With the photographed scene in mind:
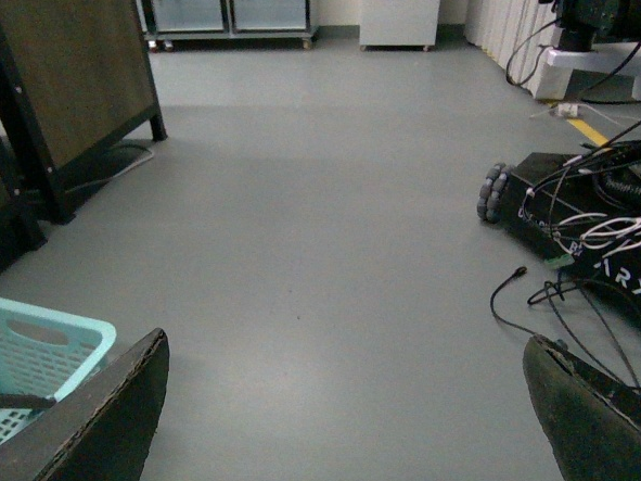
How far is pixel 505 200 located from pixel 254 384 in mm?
721

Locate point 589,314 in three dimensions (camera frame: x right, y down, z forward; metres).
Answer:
(0.519, 0.143, 0.836)

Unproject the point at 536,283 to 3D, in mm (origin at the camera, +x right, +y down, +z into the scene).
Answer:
(463, 94, 932)

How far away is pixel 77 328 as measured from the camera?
1.892 ft

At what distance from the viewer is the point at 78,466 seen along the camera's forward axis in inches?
2.56

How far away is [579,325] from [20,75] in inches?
52.86

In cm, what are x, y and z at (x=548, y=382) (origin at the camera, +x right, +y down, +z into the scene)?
(4.8, 3.0, 9.0)

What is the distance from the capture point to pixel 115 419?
0.074 meters

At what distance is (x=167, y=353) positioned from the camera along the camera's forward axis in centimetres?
9.9

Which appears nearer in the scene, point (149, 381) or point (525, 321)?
point (149, 381)

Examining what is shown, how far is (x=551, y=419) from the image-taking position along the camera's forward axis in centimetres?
8.9

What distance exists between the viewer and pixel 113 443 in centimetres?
7.5

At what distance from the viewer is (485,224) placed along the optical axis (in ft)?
3.776

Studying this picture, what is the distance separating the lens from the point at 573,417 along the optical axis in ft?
0.273

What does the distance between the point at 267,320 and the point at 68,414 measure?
0.791 metres

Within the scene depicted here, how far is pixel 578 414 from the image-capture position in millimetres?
82

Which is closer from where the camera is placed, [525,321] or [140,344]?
[140,344]

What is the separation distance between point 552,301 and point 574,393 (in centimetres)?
88.9

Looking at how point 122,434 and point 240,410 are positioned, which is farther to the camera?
point 240,410

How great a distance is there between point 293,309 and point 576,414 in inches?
31.60
